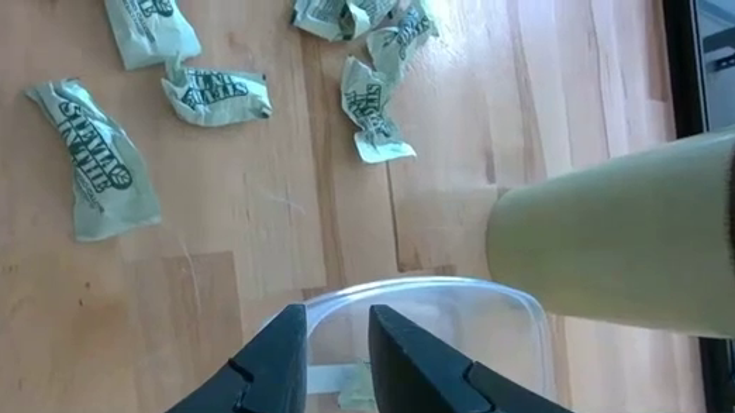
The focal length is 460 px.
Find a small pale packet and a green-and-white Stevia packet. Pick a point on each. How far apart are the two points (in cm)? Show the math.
Small pale packet: pixel (217, 97), depth ≈ 17.9 cm
Green-and-white Stevia packet: pixel (117, 206), depth ≈ 15.7 cm
Difference in the image plane ≈ 5.4 cm
Depth difference = 17.9 - 15.7 = 2.2 cm
Distance = sqrt(difference in the image plane^2 + depth difference^2) = sqrt(5.4^2 + 2.2^2) = 5.8 cm
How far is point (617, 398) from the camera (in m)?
0.338
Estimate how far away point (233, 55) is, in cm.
19.2
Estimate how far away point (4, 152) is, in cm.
14.8
